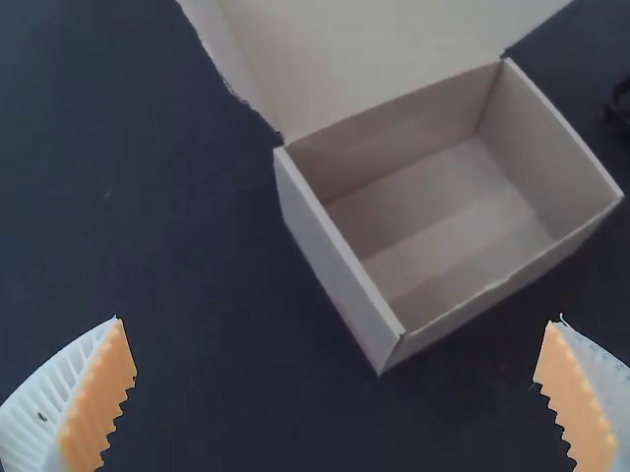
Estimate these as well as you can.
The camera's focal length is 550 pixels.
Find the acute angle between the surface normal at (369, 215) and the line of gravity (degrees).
1 deg.
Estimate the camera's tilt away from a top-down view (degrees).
26 deg.
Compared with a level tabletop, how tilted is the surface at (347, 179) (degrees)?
89 deg.
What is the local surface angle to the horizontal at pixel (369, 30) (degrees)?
22 deg.
